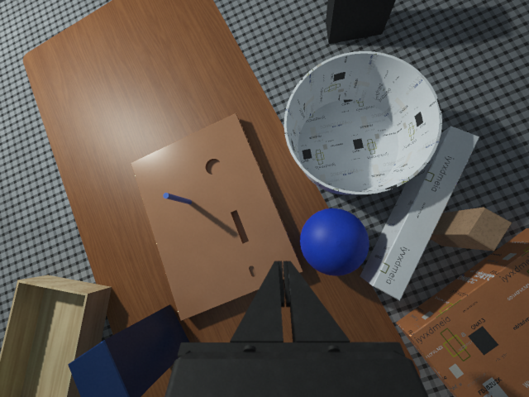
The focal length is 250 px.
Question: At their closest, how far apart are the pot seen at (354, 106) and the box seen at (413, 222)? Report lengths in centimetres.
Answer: 1.2 cm

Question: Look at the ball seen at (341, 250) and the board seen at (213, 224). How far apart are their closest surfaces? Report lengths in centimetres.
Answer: 1.2 cm

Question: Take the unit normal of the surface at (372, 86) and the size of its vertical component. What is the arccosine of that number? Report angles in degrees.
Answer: 81 deg

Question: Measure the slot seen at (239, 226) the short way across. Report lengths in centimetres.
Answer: 0.8 cm

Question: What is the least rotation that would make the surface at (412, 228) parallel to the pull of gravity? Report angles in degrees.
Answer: 90 deg

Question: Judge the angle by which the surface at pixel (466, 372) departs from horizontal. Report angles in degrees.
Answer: 0 deg

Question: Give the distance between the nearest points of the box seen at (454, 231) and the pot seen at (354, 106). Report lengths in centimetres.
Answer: 5.3 cm

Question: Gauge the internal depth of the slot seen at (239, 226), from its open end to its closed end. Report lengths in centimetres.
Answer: 0.9 cm

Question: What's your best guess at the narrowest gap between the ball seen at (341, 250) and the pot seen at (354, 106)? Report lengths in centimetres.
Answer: 1.5 cm

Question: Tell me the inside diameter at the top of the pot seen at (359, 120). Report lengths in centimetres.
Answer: 13.2 cm

